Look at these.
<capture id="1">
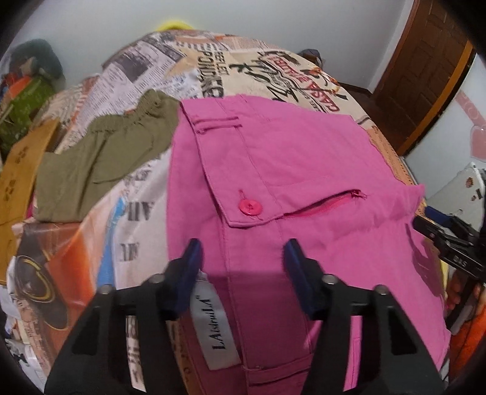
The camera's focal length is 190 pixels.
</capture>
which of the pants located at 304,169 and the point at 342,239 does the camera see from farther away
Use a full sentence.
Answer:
For the pants located at 304,169 versus the point at 342,239, the deeper object is the pants located at 304,169.
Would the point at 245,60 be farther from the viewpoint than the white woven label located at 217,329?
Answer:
yes
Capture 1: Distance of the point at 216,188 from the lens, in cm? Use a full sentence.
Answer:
The depth at the point at 216,188 is 13.6 cm.
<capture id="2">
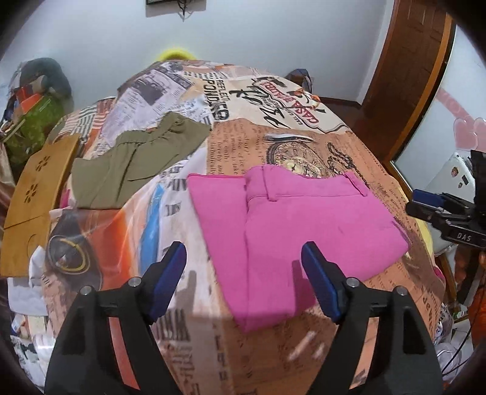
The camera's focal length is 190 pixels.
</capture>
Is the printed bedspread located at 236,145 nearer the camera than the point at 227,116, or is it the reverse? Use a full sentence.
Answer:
Of the printed bedspread located at 236,145 and the point at 227,116, the shallower in depth is the printed bedspread located at 236,145.
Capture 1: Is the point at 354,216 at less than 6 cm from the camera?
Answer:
no
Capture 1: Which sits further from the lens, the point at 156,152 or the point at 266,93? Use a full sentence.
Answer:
Measured from the camera, the farther of the point at 266,93 and the point at 156,152 is the point at 266,93.
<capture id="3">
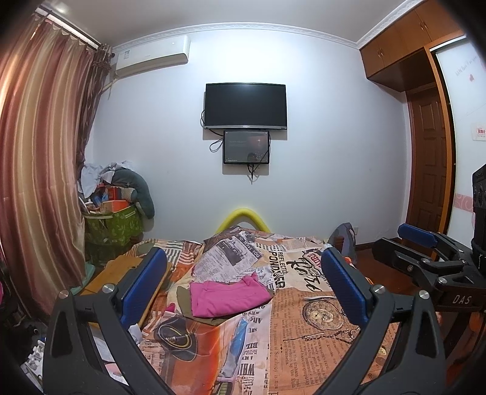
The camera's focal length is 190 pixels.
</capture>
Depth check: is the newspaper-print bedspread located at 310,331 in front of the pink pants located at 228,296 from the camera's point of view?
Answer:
yes
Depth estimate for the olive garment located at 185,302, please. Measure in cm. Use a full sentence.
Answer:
In camera coordinates, the olive garment located at 185,302 has a depth of 52.5 cm.
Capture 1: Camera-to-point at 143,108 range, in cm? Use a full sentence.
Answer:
Looking through the camera, the point at 143,108 is about 27.8 cm away.
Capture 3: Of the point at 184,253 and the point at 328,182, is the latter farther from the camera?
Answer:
yes
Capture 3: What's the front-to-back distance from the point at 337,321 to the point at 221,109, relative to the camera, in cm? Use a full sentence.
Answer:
Seen from the camera, the point at 221,109 lies further off than the point at 337,321 by about 112.7 cm.
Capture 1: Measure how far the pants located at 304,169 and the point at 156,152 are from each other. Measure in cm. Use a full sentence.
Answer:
The vector from the pants located at 304,169 to the point at 156,152 has a length of 18.6 cm.
